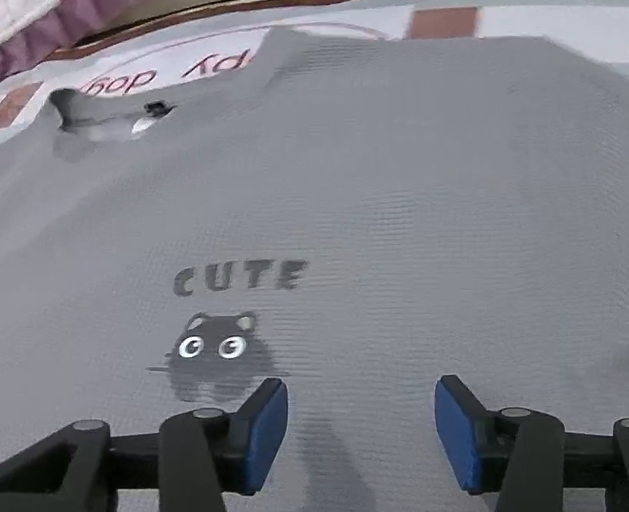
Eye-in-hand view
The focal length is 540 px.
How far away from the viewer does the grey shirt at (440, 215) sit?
Maybe 21.7 centimeters.

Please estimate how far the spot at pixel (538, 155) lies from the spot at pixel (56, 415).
~24.4 centimeters

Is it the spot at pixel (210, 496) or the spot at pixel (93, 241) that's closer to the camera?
Going with the spot at pixel (210, 496).

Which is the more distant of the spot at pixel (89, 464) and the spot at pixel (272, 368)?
Looks like the spot at pixel (272, 368).

